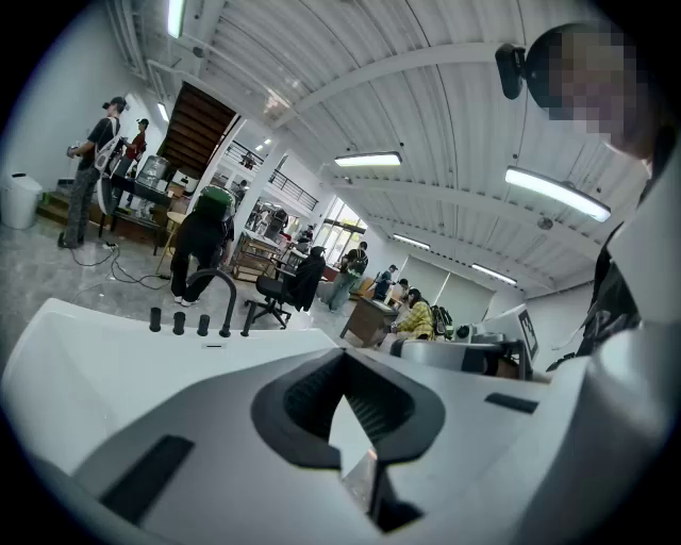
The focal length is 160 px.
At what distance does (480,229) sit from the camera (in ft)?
6.96

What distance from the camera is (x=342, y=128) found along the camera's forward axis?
1.71 metres

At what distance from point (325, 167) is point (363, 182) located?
91.6cm

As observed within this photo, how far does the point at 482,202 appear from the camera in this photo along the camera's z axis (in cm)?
149.0

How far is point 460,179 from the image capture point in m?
1.50

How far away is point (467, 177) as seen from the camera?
1.40m

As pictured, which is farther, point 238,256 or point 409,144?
point 238,256

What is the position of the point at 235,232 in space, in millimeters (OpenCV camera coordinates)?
(-1737, -623, 2366)

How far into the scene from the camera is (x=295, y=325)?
190.5cm

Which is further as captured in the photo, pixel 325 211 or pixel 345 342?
pixel 325 211

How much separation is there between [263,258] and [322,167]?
6.983ft

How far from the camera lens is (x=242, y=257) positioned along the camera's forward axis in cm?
221.1

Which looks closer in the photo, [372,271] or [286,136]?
[286,136]

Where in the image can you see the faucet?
[232,297]

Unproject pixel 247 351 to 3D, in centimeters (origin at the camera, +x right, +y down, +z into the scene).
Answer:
(-39.1, 34.6, 58.1)

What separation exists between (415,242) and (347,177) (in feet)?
6.69

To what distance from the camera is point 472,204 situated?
1.57m

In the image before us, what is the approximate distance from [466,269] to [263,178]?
15.659 feet
